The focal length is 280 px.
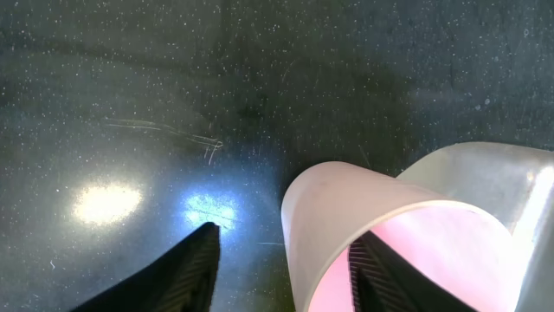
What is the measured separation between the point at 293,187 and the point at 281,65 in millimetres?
66

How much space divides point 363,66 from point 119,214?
0.153 meters

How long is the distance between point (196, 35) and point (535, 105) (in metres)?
0.231

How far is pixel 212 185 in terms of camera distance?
151 millimetres

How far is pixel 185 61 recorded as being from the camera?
0.446ft

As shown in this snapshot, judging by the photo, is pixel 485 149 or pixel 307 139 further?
pixel 485 149

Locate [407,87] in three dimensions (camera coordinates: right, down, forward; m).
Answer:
(0.082, -0.041, 0.168)

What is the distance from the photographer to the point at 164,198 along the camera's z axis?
0.146 meters

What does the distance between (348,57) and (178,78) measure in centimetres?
9.1

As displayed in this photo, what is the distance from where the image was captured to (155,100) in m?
0.136

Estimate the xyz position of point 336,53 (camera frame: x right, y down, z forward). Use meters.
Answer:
(0.036, -0.057, 0.153)

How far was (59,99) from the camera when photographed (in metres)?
0.126

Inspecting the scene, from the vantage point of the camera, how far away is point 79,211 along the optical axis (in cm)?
13.8

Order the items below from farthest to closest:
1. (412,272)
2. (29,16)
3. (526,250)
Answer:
(526,250) > (29,16) > (412,272)

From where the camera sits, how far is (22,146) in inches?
4.99

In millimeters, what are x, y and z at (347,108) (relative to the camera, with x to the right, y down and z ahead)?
(44, -28, 161)

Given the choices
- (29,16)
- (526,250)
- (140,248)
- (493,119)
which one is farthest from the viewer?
(526,250)

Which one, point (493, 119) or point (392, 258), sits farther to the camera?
point (493, 119)

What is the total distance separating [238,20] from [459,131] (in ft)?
0.511

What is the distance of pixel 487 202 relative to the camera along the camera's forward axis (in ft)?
0.673

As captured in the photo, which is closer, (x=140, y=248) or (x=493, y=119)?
(x=140, y=248)

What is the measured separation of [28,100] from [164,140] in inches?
2.35

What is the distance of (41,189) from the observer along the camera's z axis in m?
0.132
